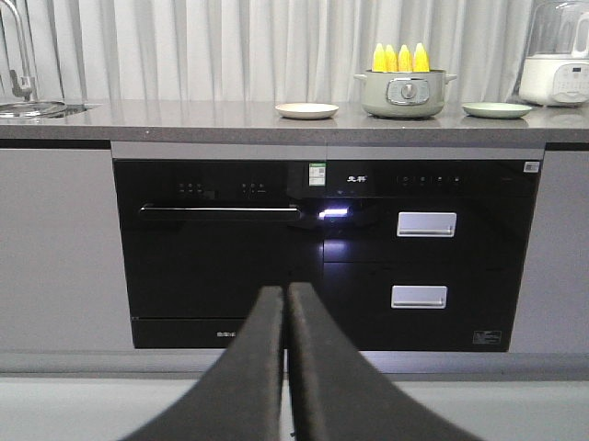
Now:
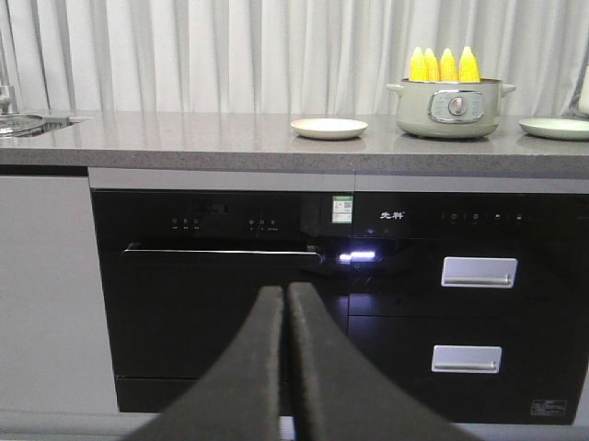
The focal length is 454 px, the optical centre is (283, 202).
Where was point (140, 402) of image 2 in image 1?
[153, 340]
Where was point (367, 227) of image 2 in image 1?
[337, 188]
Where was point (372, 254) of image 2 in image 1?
[344, 210]
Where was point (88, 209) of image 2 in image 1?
[111, 176]
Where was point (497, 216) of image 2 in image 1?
[439, 178]
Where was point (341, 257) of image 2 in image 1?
[320, 214]
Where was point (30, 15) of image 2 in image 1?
[47, 16]
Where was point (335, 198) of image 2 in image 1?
[311, 165]
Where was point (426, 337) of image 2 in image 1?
[386, 279]
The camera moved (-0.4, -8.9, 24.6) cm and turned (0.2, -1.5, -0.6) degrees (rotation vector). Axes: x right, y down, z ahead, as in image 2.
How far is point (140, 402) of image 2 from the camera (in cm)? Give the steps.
In image 1: (153, 340)
Lens distortion: small
Without the rotation = (153, 340) rotated by (-0.2, 1.5, 0.6) degrees = (164, 339)
Shift in y = 339 − 402 = -63 px
Pixels from centre = 339 − 202 = 137 px
Depth = (focal length × move down − pixels from centre × move ahead) ÷ shift = (454 × (-8.9) − 137 × 24.6) ÷ (-63) = (-4040.6 − 3370.2) ÷ (-63) = -7410.8 ÷ (-63) = 117.6 cm
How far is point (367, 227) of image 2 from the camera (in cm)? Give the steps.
In image 1: (337, 188)
Lens distortion: small
Without the rotation = (337, 188) rotated by (-0.2, 1.5, 0.6) degrees = (349, 190)
Shift in y = 190 − 227 = -37 px
Pixels from centre = 190 − 202 = -12 px
Depth = (focal length × move down − pixels from centre × move ahead) ÷ shift = (454 × (-8.9) − (-12) × 24.6) ÷ (-37) = (-4040.6 − (-295.2)) ÷ (-37) = -3745.4 ÷ (-37) = 101.2 cm
